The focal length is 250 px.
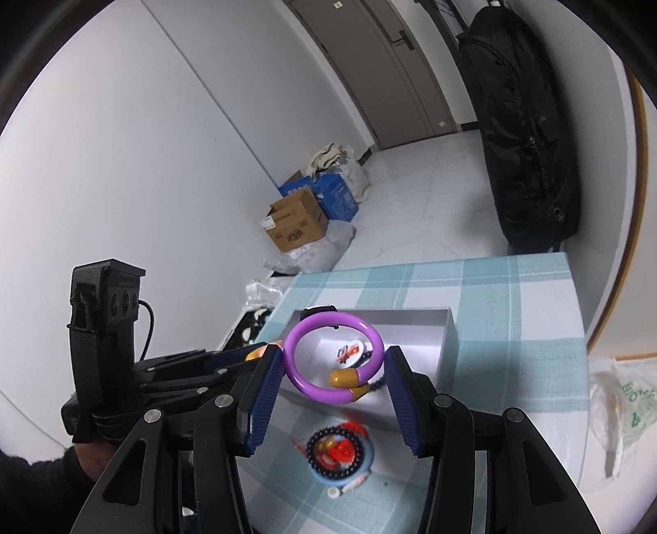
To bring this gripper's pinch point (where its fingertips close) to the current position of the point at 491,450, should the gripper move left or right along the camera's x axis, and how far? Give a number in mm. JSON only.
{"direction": "right", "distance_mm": 51}

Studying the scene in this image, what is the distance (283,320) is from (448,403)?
34.8 cm

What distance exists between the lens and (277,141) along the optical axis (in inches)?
53.75

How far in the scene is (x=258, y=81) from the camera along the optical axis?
47.19 inches

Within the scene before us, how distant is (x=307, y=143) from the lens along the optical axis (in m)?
1.58

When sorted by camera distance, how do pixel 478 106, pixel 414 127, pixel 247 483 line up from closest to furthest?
pixel 247 483 < pixel 478 106 < pixel 414 127

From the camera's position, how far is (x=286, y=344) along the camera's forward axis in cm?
11.9

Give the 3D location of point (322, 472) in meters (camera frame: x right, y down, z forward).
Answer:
(-0.011, 0.165, 0.179)

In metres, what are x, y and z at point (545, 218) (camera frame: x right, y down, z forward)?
(0.331, -0.104, 0.286)

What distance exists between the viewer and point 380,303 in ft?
1.07

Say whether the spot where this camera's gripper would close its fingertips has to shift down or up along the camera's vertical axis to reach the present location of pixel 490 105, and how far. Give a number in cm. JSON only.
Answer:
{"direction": "up", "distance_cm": 29.0}

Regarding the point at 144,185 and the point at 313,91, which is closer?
the point at 144,185

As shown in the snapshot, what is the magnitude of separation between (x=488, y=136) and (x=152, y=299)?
1169mm

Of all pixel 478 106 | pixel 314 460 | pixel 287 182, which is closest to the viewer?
pixel 314 460

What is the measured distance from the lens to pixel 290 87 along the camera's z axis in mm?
1423

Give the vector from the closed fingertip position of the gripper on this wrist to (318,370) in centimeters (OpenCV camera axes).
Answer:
(-2.1, 6.6, 16.5)

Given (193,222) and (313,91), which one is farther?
(313,91)

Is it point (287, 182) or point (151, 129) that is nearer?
point (151, 129)

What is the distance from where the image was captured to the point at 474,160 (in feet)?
4.30

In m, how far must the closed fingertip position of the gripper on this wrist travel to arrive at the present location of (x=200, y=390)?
0.08

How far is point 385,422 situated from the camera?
175mm

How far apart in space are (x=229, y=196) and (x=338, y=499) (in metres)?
1.27

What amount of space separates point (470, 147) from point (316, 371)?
191.5 centimetres

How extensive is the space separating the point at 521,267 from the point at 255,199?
4.212 feet

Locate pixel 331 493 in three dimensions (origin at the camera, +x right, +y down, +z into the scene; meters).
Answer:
(-0.003, 0.183, 0.167)

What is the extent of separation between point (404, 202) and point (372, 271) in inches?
43.77

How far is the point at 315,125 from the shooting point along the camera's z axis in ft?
5.43
